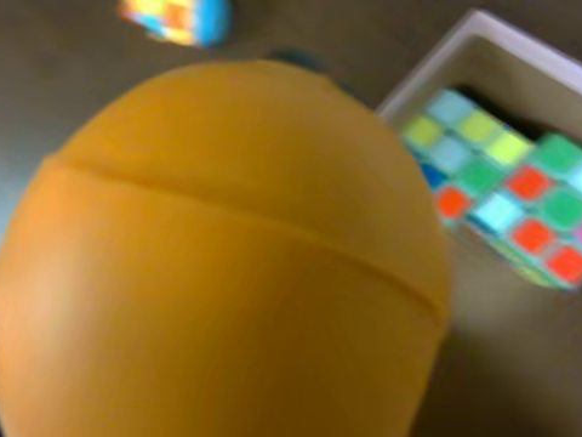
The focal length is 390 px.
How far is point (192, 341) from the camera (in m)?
0.06
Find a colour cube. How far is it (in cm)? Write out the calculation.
Pixel: (468, 147)
Edge pixels: (422, 113), (494, 189)
Span in pixels = √((494 - 422)² + (189 - 113)²) = 105 px
Real span ≈ 5.7 cm
Depth = focal length × real span / span in pixels = 390 × 5.7 / 105 = 21.2 cm
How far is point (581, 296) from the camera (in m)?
0.23
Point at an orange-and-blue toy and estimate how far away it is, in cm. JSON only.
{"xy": [184, 22], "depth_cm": 33.4}
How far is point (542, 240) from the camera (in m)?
0.19
